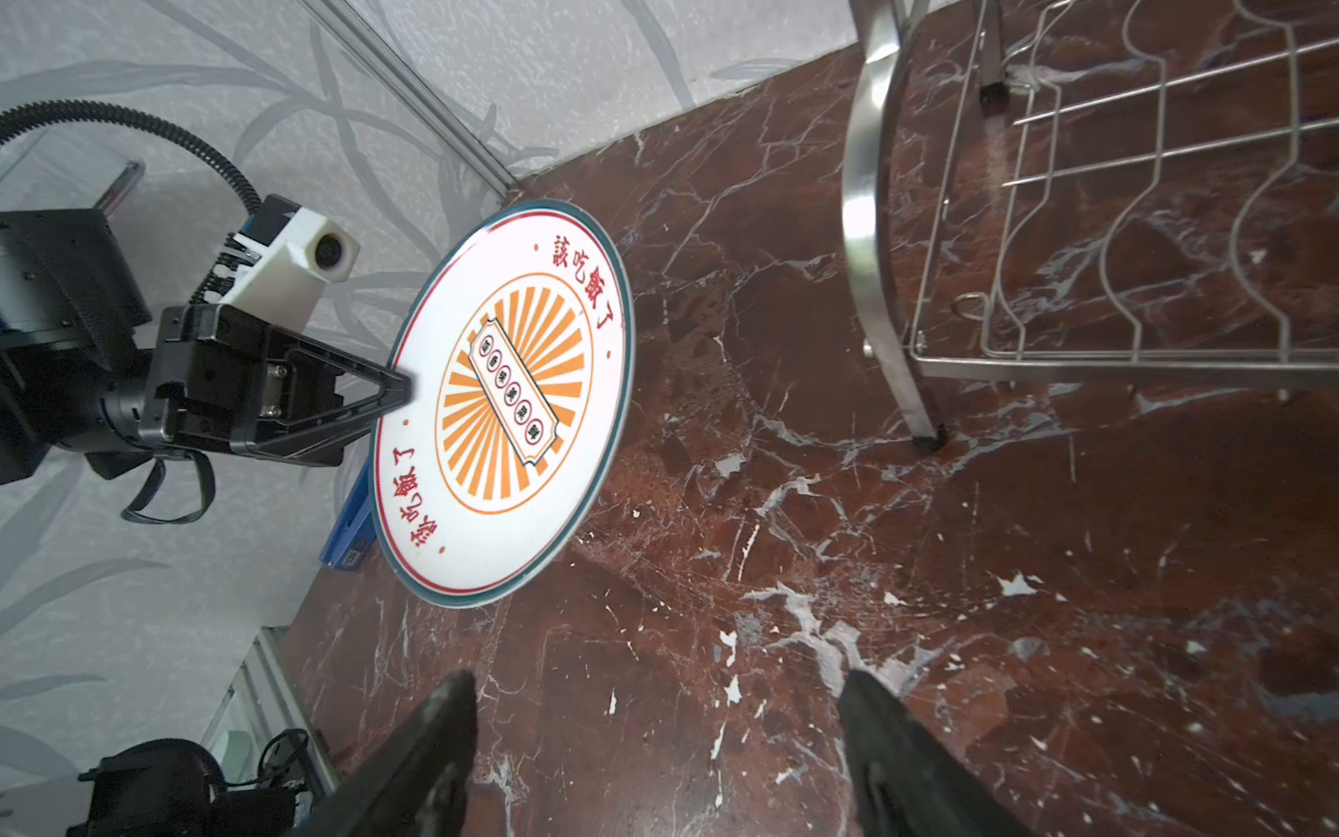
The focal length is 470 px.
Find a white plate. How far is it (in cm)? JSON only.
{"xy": [513, 344], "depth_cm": 23.2}
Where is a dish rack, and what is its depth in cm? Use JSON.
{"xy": [1132, 248], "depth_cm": 22.8}
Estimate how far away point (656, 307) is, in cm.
42.3
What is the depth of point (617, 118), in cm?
62.5
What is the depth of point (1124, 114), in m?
0.26
